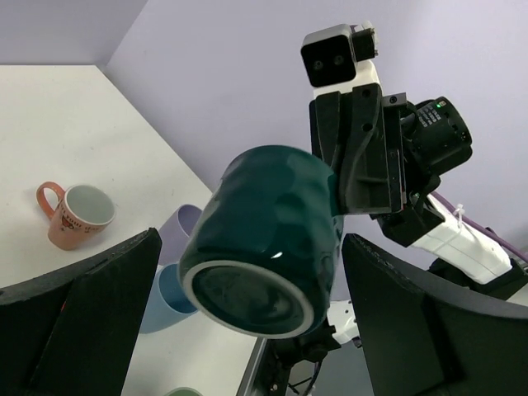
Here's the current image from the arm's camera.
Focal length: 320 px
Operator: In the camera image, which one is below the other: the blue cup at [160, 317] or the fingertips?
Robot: The blue cup at [160, 317] appears below the fingertips in the camera image.
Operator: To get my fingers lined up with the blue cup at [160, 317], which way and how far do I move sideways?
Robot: The side offset from the fingertips to the blue cup at [160, 317] works out to 133 millimetres left.
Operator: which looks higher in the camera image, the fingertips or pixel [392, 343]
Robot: In the camera image, the fingertips appear higher than pixel [392, 343].
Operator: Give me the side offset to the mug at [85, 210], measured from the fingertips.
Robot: Centering the tool tip on the mug at [85, 210] calls for a sideways translation of 259 millimetres left.
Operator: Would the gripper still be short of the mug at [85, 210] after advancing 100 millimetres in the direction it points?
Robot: Yes.
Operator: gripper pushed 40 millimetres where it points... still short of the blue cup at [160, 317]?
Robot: Yes.
